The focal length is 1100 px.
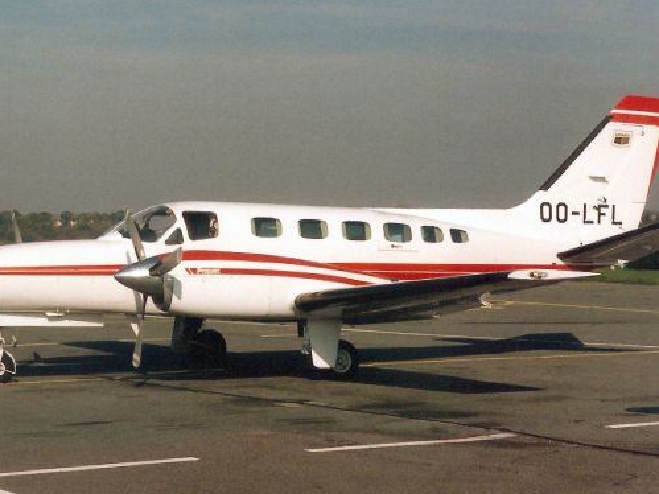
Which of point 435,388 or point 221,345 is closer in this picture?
point 435,388

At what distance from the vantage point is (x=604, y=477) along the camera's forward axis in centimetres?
1019

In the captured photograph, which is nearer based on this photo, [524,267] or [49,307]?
[49,307]

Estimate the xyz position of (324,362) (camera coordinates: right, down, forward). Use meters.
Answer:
(-0.08, 1.83, 17.44)

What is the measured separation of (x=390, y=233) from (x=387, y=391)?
380cm

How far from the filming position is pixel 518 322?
28.9m

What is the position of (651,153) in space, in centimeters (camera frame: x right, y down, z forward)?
(647, -187, 2222)

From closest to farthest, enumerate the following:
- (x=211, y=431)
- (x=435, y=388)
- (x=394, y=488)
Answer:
(x=394, y=488) → (x=211, y=431) → (x=435, y=388)

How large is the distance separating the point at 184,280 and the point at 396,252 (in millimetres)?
4331

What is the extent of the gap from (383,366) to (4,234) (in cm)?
1670

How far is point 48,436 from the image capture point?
12289mm

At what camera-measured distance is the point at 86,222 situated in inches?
1081

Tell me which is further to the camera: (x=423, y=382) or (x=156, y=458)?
(x=423, y=382)

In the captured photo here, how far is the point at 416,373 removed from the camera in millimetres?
18656

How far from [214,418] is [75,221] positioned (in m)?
15.7

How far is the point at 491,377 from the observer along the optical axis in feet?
59.4

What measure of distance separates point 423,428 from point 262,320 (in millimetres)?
5032

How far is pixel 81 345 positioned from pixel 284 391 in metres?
8.37

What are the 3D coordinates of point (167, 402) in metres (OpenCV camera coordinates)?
(-2.21, 2.11, 15.01)

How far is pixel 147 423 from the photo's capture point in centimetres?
1316

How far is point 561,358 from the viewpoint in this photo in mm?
20762

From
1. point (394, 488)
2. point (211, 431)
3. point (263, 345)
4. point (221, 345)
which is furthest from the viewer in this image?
point (263, 345)

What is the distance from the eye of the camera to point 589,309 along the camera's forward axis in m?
32.9
